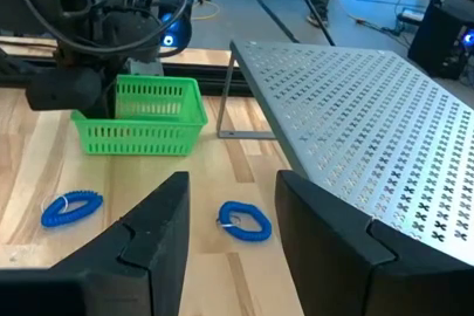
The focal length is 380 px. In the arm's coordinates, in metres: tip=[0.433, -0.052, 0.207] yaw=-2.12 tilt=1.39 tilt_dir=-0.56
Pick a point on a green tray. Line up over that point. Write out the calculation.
Green tray: at (157, 98)
Going straight down, the gripper lands: below the image
Error right in the image ≈ -0.063 m
Error up in the image ≈ 0.390 m
Image right, in the arm's axes = (cos(yaw), sin(yaw)) = (cos(-2.12), sin(-2.12)) = (-0.522, -0.853)
Image up, in the arm's axes = (-sin(yaw), cos(yaw)) = (0.853, -0.522)
Move = error right × image right + error up × image up = -0.063 × (-0.522, -0.853) + 0.390 × (0.853, -0.522) = (0.366, -0.150) m
Target = tip + move = (0.433, -0.052) + (0.366, -0.150) = (0.799, -0.202) m
Length of the move = √(0.366² + (-0.150)²) = 0.396 m
Already lined up (within 0.02 m)? 0.396 ≥ 0.02, so no
